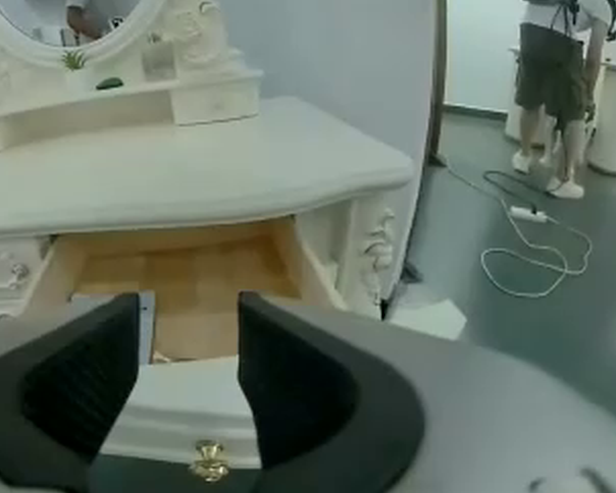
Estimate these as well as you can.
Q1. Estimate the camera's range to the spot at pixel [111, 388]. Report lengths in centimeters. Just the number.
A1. 9

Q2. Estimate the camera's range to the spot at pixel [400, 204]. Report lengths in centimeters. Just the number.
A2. 93

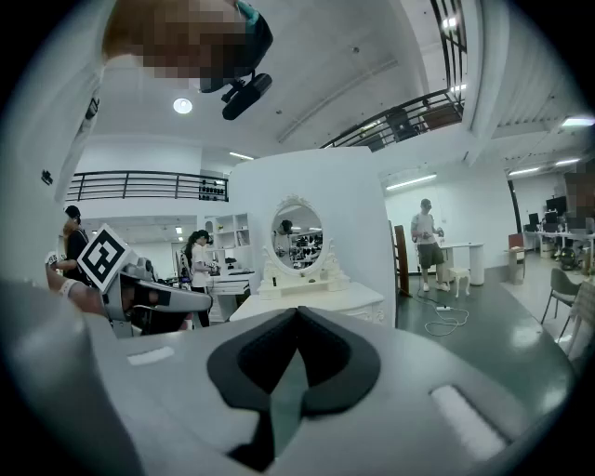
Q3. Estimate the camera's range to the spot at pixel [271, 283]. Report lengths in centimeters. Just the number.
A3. 108

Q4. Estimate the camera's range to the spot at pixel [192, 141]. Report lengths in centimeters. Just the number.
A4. 323

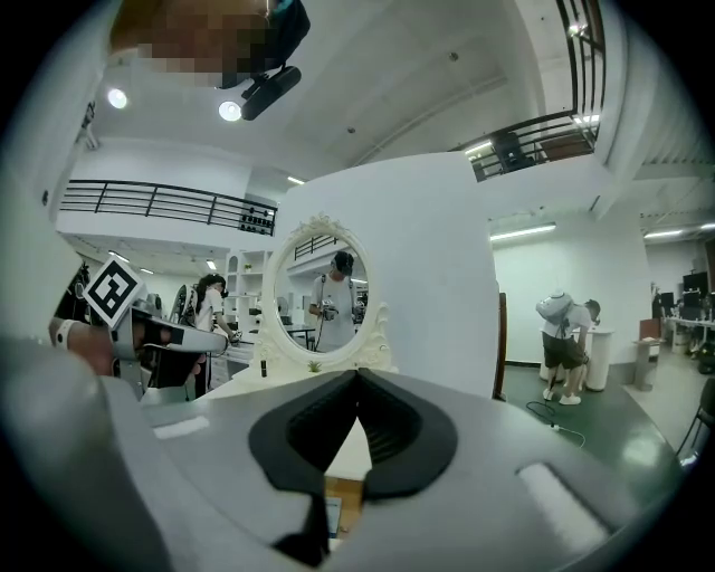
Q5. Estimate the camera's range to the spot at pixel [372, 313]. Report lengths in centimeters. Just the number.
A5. 72

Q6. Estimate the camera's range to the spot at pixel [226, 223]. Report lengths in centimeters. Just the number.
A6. 316

